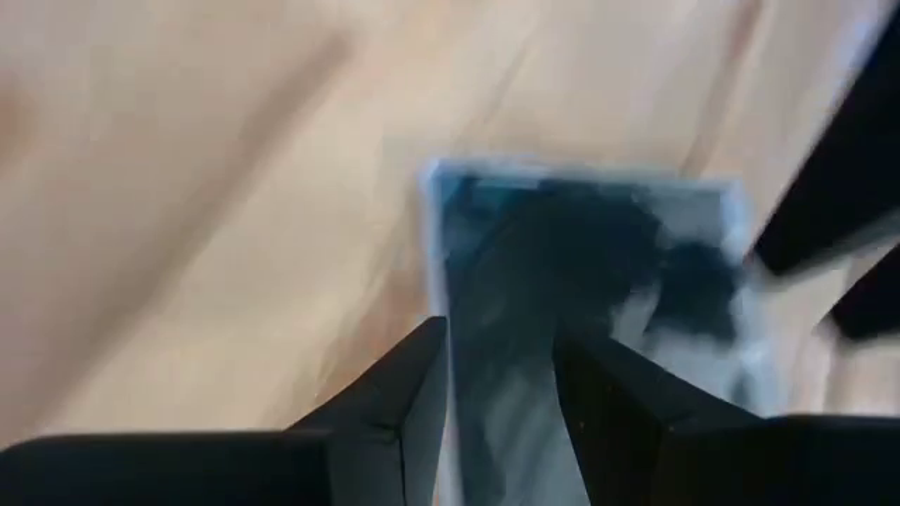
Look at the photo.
Operator: Is the case at (591, 267) on the gripper's right or left side?
Robot: right
Operator: Would the case at (591, 267) remain out ahead of the end effector after it moves 2 centimeters forward? Yes or no?
Robot: Yes
